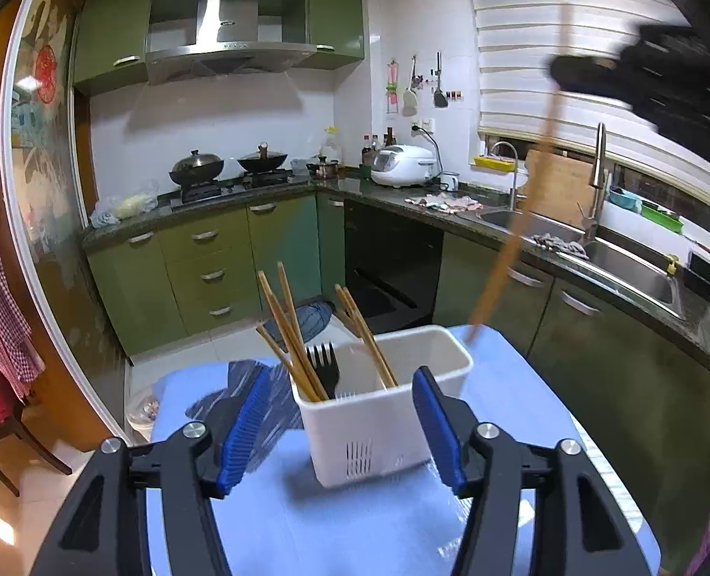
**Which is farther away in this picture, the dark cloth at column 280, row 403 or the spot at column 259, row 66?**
The spot at column 259, row 66.

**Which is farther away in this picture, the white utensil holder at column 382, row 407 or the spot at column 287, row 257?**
The spot at column 287, row 257.

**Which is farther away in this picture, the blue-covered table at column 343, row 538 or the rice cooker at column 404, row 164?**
The rice cooker.

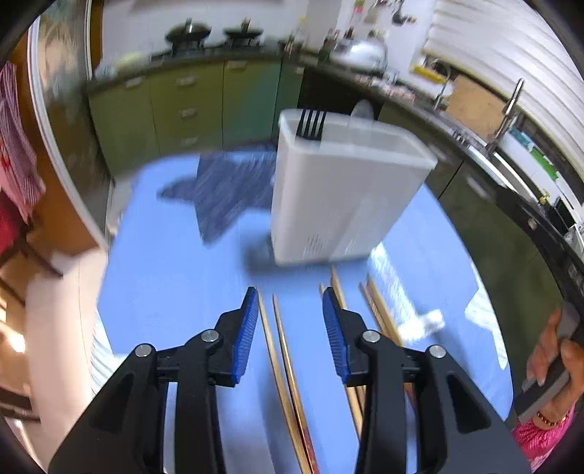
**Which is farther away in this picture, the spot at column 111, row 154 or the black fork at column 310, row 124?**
The spot at column 111, row 154.

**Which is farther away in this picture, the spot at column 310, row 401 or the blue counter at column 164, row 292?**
The blue counter at column 164, row 292.

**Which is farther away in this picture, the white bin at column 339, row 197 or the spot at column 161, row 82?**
The spot at column 161, row 82.

